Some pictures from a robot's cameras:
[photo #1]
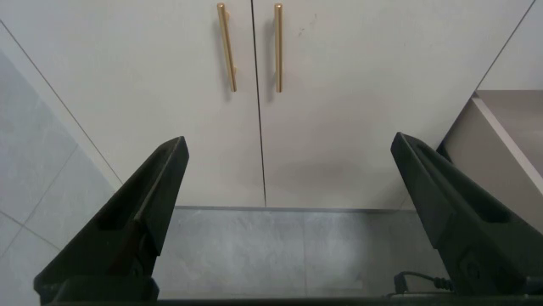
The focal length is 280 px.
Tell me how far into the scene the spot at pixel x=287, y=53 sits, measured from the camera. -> About 45.4 centimetres
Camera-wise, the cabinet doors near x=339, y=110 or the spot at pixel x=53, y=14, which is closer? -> The spot at pixel x=53, y=14
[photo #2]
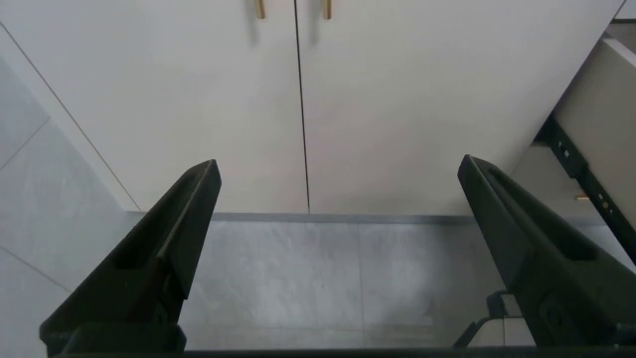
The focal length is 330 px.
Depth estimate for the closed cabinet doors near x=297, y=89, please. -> About 49.0 centimetres
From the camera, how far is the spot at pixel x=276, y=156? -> About 59.4 centimetres
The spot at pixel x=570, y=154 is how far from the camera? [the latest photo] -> About 49.8 centimetres
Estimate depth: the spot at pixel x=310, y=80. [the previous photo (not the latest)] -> About 49.3 centimetres
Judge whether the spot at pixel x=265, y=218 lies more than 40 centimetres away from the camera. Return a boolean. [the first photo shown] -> True
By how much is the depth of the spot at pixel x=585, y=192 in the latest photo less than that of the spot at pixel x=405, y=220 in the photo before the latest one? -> 42.7 centimetres
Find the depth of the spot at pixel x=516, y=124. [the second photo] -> About 53.6 centimetres
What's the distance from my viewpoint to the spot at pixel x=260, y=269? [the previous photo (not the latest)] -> About 80.1 centimetres
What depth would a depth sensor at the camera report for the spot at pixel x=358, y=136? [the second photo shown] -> About 55.9 centimetres
